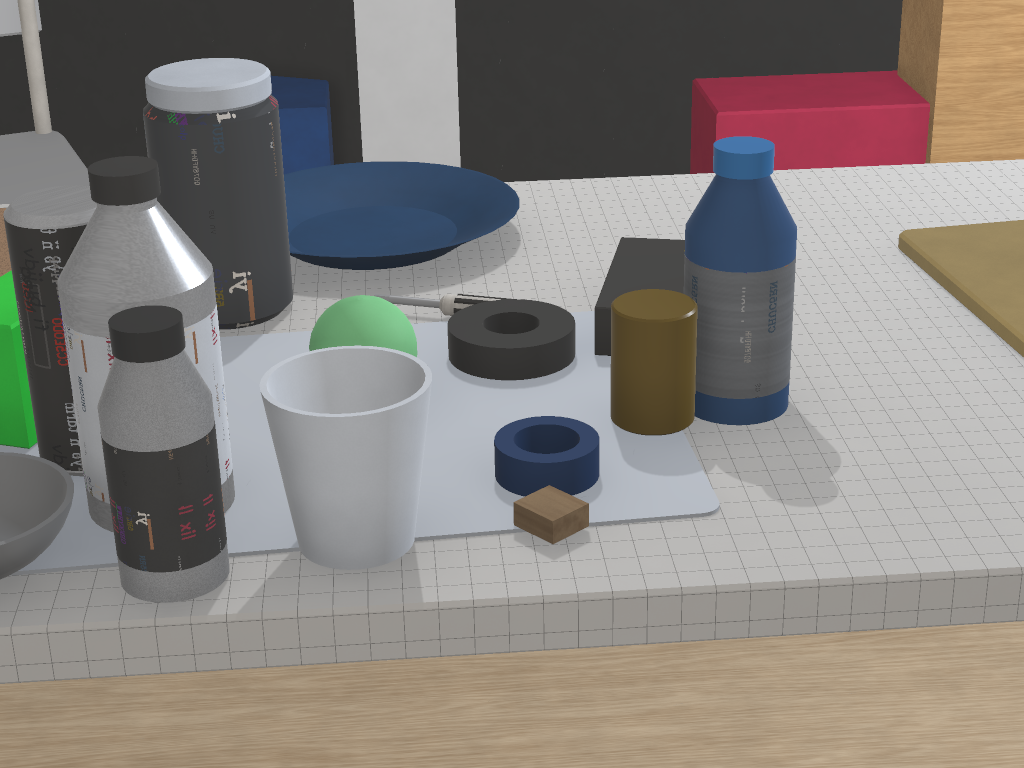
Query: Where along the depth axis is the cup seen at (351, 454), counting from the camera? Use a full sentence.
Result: In this image, the depth of the cup seen at (351, 454) is roughly 0.72 m.
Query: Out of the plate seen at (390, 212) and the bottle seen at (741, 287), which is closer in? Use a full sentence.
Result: Between the plate seen at (390, 212) and the bottle seen at (741, 287), the one more in the foreground is the bottle.
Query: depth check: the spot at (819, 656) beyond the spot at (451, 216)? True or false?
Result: true
